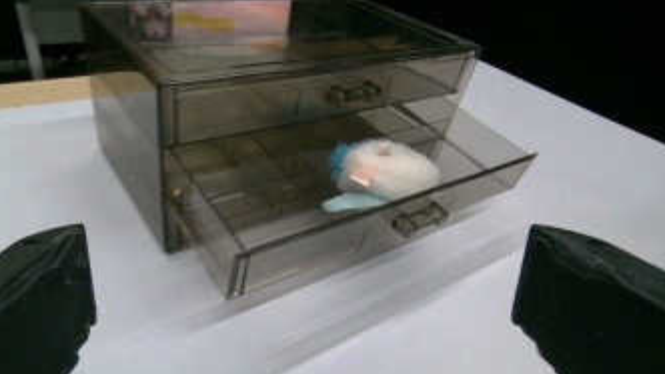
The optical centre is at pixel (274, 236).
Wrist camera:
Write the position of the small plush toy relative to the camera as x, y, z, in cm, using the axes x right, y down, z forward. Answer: (5.5, -3.4, 22.5)
